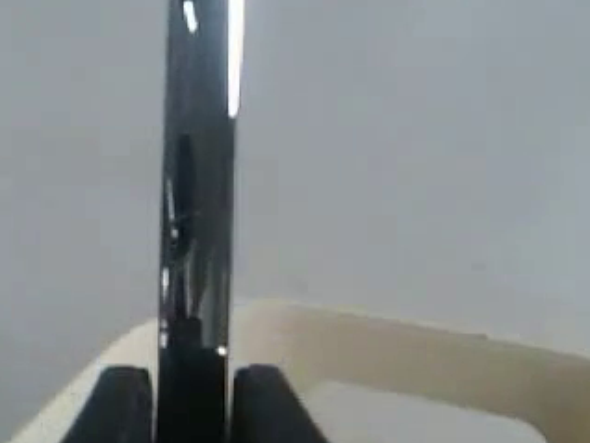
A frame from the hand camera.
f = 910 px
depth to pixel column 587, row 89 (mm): 297
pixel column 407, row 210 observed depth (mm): 328
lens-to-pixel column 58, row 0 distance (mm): 329
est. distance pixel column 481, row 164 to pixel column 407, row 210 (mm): 30
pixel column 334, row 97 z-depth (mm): 318
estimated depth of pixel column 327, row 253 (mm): 343
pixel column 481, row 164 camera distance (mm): 315
